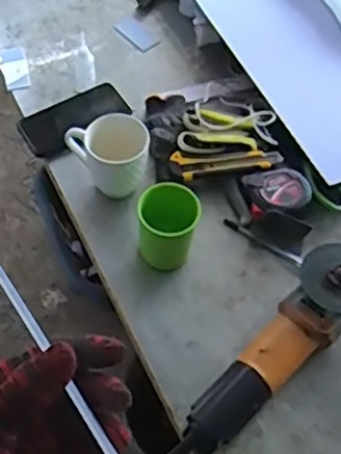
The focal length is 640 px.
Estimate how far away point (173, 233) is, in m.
0.786
